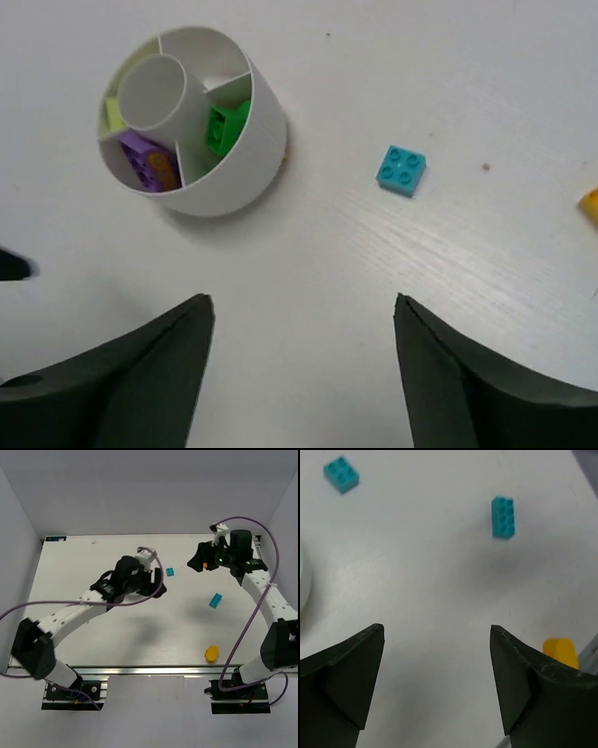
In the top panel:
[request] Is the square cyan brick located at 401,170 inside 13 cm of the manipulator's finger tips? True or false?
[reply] false
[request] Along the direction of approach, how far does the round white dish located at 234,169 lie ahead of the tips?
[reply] approximately 18.4 cm
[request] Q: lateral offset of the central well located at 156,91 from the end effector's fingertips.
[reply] left by 13.1 cm
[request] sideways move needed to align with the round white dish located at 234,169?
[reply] left by 6.3 cm
